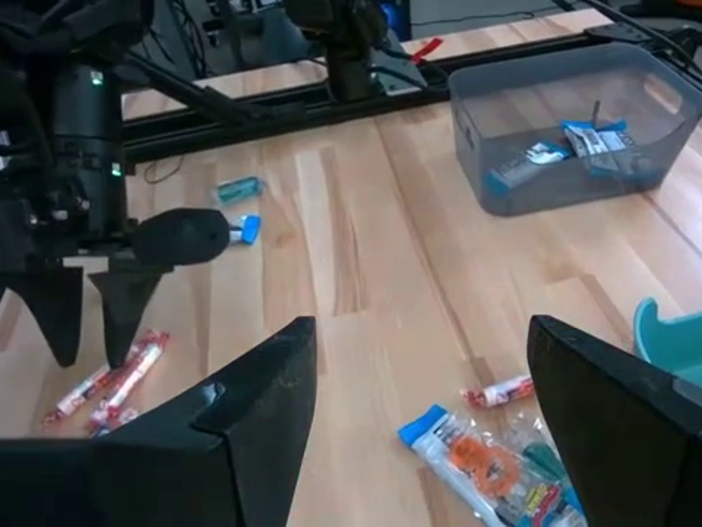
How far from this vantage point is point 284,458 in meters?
0.08

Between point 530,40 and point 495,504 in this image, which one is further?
point 530,40

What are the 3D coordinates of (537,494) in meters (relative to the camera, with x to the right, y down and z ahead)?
(0.103, 0.127, 0.254)

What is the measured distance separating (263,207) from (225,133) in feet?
0.45

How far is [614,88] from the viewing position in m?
0.47

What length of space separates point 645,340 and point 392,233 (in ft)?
0.74

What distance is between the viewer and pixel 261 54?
8.526 ft

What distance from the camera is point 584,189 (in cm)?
40.7

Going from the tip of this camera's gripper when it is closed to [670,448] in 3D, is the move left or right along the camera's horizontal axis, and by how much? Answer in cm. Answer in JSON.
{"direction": "right", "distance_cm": 2.3}

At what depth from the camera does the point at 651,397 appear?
0.07m

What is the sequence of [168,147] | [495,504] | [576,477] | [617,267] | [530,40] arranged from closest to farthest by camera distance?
[576,477], [495,504], [617,267], [168,147], [530,40]

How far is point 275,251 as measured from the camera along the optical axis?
434 mm

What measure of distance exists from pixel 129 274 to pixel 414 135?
334mm

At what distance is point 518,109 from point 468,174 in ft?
0.36

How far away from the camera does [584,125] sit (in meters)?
0.48

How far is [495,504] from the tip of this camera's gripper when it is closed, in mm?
196

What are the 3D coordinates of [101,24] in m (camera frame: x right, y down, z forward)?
(-0.146, -0.141, 0.292)

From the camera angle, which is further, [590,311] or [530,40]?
[530,40]

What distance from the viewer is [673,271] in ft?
1.16

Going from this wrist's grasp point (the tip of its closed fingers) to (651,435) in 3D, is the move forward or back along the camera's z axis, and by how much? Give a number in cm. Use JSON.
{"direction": "back", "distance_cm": 4.4}

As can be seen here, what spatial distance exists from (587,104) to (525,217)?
0.18m

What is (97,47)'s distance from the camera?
30.4cm

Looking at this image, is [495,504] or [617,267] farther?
[617,267]

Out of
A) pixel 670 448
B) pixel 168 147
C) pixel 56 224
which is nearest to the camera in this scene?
pixel 670 448

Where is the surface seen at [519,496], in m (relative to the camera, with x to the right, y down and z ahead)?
(0.093, 0.128, 0.255)

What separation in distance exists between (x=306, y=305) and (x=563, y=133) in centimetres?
32.1

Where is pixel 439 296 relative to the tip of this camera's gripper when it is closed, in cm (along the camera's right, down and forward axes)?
(5.0, 0.8, 26.5)
